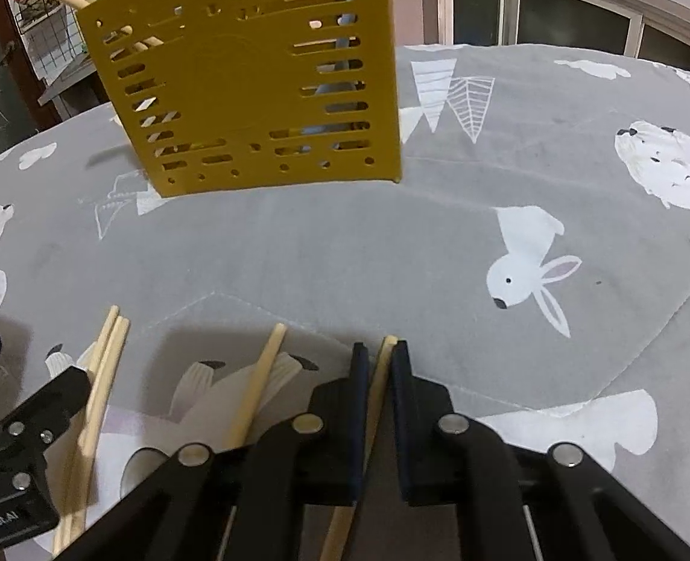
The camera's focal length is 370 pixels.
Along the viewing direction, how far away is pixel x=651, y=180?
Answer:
Depth: 15.6 centimeters.
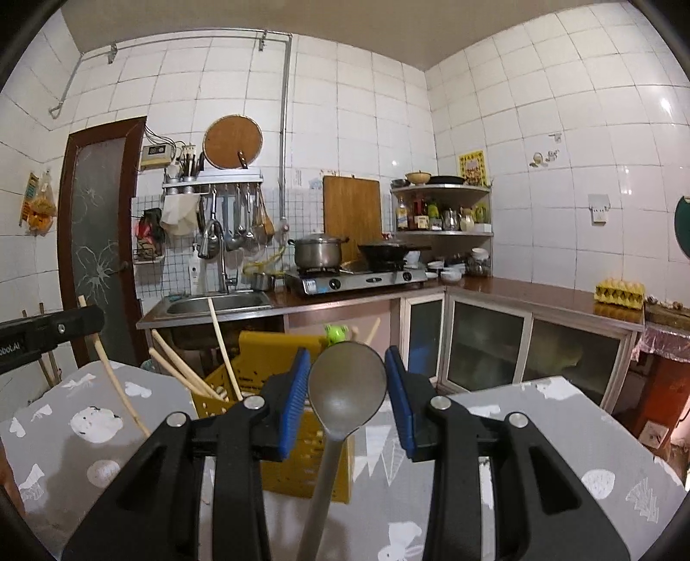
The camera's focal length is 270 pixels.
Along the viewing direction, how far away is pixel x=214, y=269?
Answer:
Depth: 141.5 centimeters.
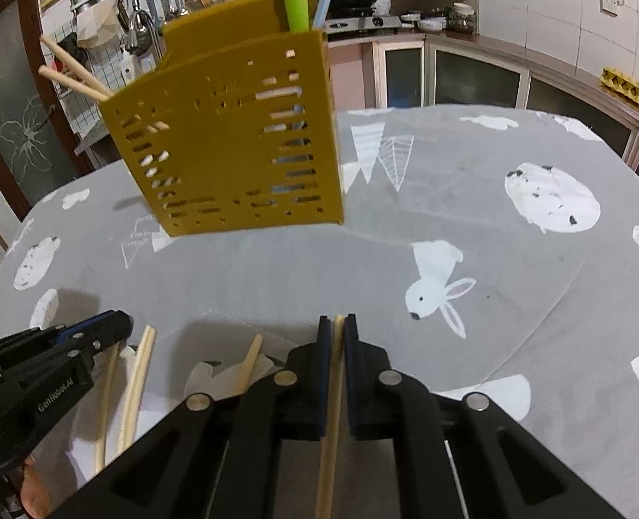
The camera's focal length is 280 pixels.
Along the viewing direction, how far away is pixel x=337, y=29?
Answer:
Depth: 86.7 centimeters.
